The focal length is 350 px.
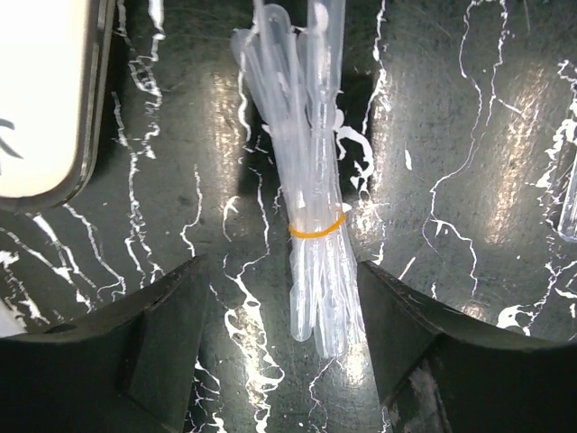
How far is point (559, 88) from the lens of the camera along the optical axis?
15.0cm

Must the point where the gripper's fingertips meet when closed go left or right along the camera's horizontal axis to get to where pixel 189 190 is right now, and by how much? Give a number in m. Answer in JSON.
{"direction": "left", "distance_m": 0.050}

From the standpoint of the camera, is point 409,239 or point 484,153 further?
point 409,239

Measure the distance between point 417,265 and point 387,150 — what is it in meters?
0.070

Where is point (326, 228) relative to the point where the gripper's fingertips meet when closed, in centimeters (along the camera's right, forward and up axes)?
(1.9, 1.5, 1.5)

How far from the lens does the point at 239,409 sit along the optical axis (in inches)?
10.32

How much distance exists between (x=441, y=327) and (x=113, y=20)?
16.9 centimetres

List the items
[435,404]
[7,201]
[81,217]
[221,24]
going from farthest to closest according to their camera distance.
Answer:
1. [81,217]
2. [7,201]
3. [221,24]
4. [435,404]

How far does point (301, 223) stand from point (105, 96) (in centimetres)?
10.9

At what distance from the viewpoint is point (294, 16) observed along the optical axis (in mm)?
143

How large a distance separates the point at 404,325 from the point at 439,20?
0.402 feet

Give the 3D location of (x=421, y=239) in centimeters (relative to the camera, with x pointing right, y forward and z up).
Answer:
(7.0, 18.7, -1.0)

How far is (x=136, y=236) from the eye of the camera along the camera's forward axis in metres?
0.197

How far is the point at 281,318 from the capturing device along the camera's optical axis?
0.219m

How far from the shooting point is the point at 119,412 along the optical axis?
71 millimetres

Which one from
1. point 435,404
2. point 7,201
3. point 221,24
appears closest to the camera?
point 435,404

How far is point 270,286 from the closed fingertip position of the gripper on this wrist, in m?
0.062

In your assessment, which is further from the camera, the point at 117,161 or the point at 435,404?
the point at 117,161

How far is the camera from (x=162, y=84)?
0.519 ft

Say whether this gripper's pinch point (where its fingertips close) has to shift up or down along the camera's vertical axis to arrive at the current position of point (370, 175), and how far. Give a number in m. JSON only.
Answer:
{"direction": "up", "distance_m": 0.041}

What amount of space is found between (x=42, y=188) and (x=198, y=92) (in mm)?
91

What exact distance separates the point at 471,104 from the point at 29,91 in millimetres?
197

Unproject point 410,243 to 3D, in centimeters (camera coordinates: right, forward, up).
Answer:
(6.5, 18.9, -1.3)

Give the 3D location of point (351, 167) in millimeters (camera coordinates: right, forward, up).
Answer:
(30, 171, 26)

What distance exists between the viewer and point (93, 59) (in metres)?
0.141

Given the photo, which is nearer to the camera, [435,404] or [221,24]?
[435,404]

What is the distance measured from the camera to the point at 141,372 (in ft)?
0.257
